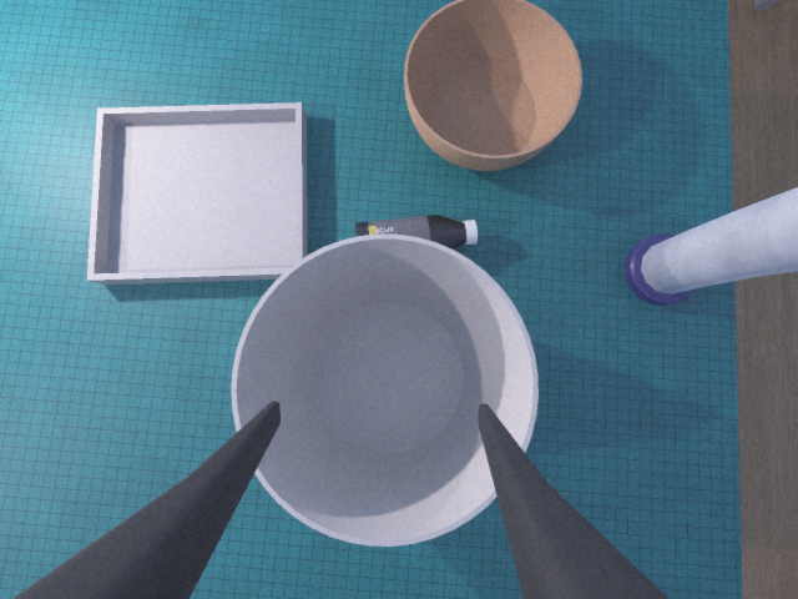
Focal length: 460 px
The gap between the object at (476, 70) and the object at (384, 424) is 14.9cm.
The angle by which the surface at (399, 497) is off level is 83°.
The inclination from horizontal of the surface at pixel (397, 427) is 0°.
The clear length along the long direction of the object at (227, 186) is 24.5cm.
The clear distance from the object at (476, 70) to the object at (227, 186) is 13.5cm.
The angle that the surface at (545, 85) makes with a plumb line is 27°.
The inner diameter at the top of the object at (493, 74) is 20.1cm.
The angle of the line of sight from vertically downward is 8°.
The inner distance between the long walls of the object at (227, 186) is 20.8cm.
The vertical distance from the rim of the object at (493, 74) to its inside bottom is 8.2cm.
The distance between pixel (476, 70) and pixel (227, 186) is 37.0cm.
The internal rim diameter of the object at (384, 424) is 24.0cm.
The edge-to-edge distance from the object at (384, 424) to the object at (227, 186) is 5.7cm.
